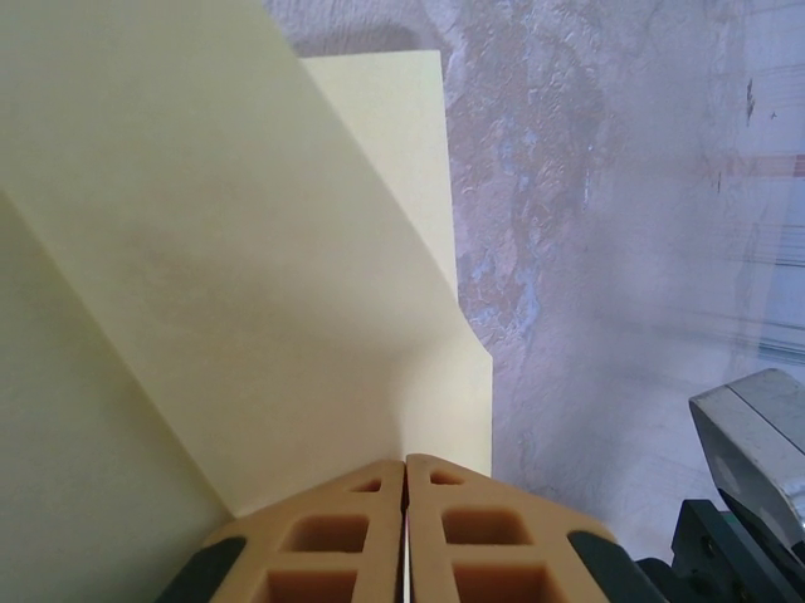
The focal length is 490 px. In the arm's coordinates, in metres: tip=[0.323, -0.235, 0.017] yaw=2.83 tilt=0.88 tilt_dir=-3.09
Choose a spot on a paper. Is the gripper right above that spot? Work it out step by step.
Paper: pixel (196, 191)
Spot straight below the gripper: (387, 470)
Gap right in the image ≈ -0.035 m
Gap up in the image ≈ 0.052 m
Image right, in the arm's axes = (cos(yaw), sin(yaw)) = (cos(2.83), sin(2.83)) = (-0.952, 0.307)
Image up, in the arm's axes = (-sin(yaw), cos(yaw)) = (-0.307, -0.952)
Move = gap right × image right + gap up × image up = -0.035 × (-0.952, 0.307) + 0.052 × (-0.307, -0.952) = (0.017, -0.060) m
New position = tip + move = (0.323, -0.235) + (0.017, -0.060) = (0.340, -0.295) m
Length of the move = √(0.017² + (-0.060)²) = 0.062 m
Lined up (within 0.02 m)? 0.062 ≥ 0.02, so no
